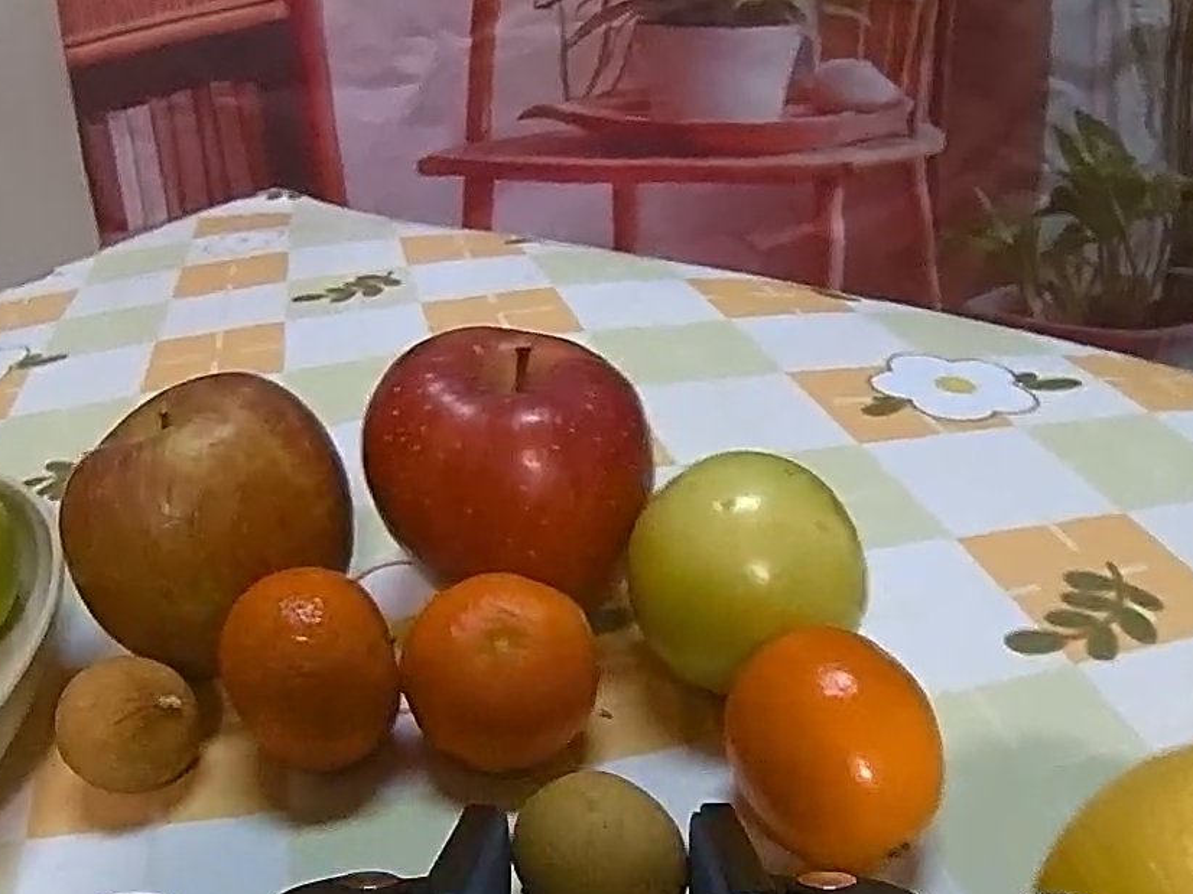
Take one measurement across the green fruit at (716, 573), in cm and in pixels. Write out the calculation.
Actual span: about 4.8 cm
Endpoints: (633, 613), (847, 511)
Span in the image = sqrt((847 - 633)^2 + (613 - 511)^2) = 237 px
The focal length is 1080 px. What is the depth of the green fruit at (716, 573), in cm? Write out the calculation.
Depth = focal length * actual span / span in the image = 1080 * 4.8 / 237 = 21.9 cm
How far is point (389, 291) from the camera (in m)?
0.465
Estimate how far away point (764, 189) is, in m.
0.931
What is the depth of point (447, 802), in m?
0.208
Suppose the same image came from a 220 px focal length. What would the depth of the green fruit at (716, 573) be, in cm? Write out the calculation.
Depth = focal length * actual span / span in the image = 220 * 4.8 / 237 = 4.5 cm
